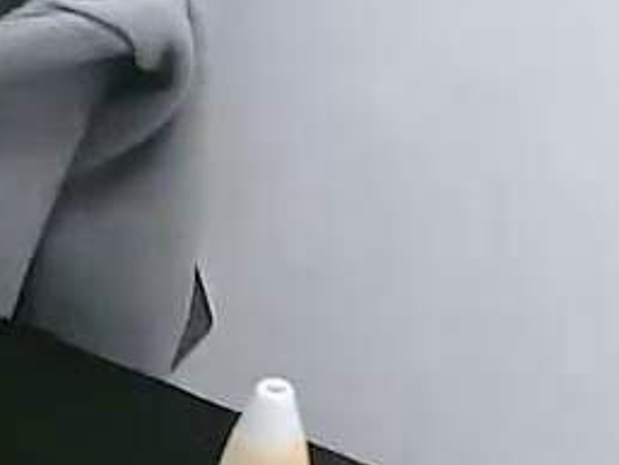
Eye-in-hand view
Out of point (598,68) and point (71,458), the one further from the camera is point (598,68).
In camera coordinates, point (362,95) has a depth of 129.2 cm.
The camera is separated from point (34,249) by 60.9 cm.
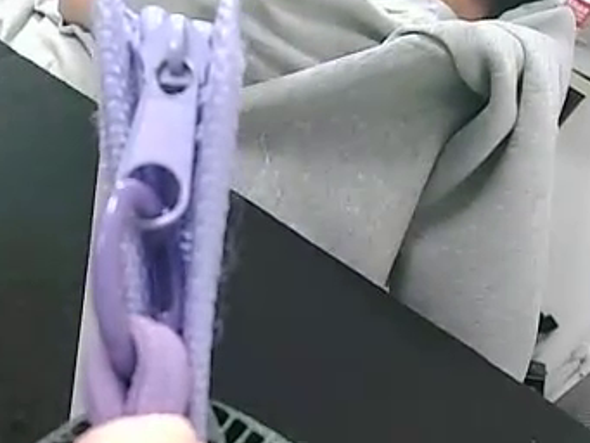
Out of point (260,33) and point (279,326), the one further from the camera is point (260,33).
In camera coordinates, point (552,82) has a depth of 56.5 cm.
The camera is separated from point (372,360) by 46.7 cm.
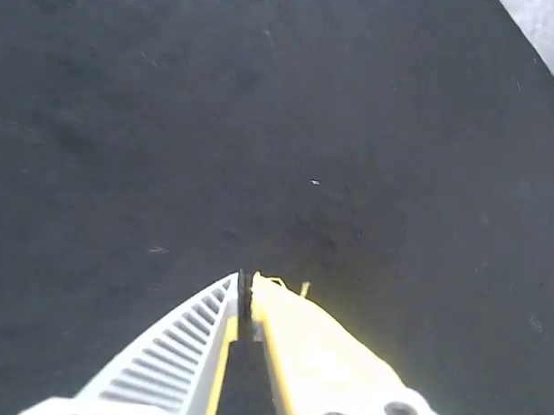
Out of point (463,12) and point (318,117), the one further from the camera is point (463,12).
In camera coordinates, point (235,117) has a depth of 20.1 cm.
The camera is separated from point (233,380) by 18.5 cm.
